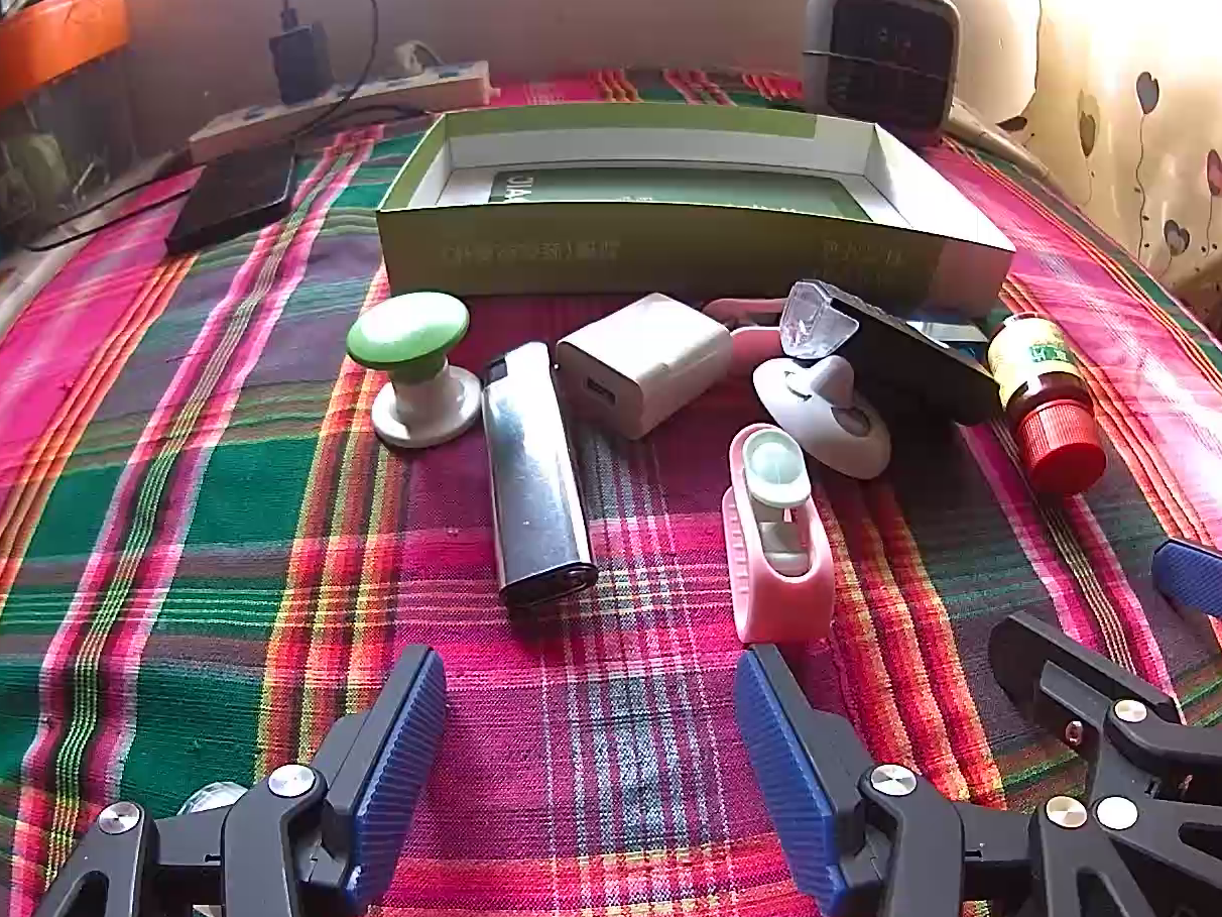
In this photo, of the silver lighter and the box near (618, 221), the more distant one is the box.
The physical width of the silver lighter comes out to 0.020 m.
